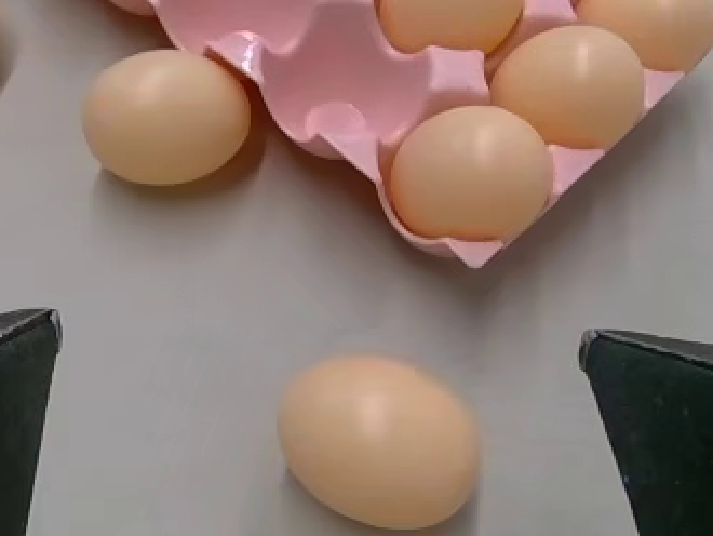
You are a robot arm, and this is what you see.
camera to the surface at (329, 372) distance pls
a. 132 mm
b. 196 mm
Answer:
b
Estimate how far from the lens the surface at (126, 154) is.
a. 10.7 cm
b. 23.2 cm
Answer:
b
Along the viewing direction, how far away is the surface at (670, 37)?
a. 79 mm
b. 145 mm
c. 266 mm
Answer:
c
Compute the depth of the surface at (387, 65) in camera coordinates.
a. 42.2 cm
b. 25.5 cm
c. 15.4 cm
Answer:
b
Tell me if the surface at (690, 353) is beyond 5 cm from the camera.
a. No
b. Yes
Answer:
b
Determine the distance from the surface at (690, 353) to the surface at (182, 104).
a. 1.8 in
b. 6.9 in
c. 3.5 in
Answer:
b
